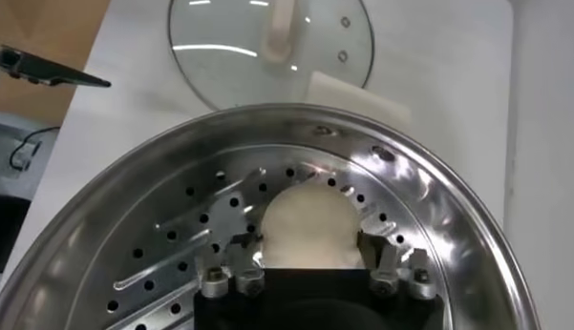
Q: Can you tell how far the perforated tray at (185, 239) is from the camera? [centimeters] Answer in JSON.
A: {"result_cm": 25.5}
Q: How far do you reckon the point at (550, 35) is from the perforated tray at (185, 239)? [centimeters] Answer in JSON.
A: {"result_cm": 57.0}
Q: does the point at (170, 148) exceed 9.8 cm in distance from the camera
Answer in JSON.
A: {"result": true}
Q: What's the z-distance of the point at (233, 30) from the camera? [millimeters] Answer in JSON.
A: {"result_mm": 425}
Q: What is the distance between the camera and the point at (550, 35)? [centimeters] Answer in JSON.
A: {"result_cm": 45.1}
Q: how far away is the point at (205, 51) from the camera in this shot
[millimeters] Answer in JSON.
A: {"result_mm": 413}
